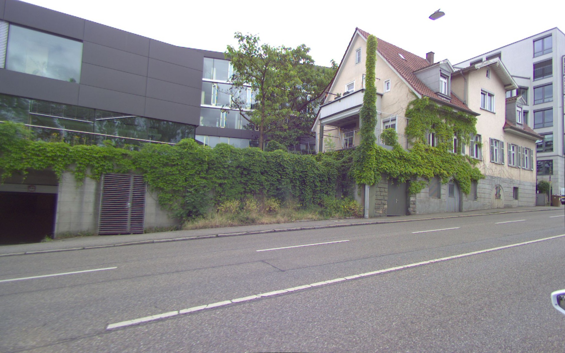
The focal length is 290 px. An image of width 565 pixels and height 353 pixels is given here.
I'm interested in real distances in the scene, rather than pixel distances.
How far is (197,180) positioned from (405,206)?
39.6 feet

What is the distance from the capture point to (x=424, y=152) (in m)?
18.2

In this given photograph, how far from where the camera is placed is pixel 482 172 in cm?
2175

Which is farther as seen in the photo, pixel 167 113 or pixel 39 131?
pixel 167 113

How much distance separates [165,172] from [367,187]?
10.0m

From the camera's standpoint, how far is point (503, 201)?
2344 centimetres

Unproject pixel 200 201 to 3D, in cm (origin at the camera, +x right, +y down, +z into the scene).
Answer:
(-357, 92, 1228)

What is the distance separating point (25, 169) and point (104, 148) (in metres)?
3.64

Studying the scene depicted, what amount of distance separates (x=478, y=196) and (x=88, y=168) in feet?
79.3

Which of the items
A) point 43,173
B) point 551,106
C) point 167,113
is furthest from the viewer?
point 551,106

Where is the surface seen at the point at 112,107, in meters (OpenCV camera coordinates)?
(-8.94, -3.57, 15.04)

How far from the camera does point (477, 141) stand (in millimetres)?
21566

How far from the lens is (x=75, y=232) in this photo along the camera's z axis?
10152 mm

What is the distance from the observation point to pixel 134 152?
1107 centimetres

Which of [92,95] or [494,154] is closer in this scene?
[92,95]

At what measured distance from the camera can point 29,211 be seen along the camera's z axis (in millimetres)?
25807

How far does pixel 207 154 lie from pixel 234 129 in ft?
82.6

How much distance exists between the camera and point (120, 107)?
15183 mm

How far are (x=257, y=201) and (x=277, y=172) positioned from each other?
164 centimetres

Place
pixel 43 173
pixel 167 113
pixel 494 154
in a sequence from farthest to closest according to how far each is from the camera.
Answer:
pixel 494 154, pixel 167 113, pixel 43 173

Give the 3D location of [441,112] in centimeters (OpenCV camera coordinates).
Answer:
(1053, -426, 1946)

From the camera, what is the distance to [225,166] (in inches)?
496

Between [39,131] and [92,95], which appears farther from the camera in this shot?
[92,95]
